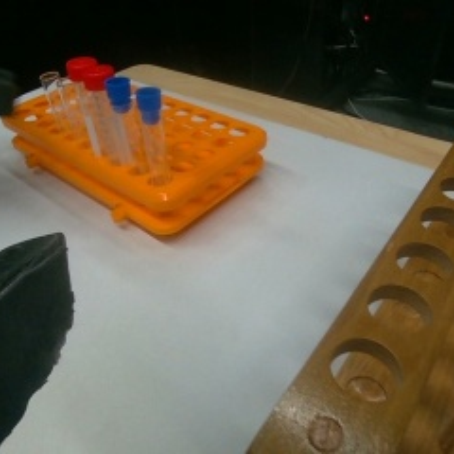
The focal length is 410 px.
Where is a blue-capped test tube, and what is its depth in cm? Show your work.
Location: (150, 93)
Edge pixels: (147, 87), (160, 184)
Apparent size = √((160 - 147)² + (184 - 87)²) = 98 px
True size ≈ 6.6 cm
Distance = focal length × true size / apparent size = 410 × 6.6 / 98 = 27.6 cm
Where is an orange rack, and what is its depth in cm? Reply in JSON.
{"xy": [212, 142], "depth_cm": 33.6}
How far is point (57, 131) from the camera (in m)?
0.370
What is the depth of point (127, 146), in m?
0.298
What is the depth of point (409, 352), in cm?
13.7
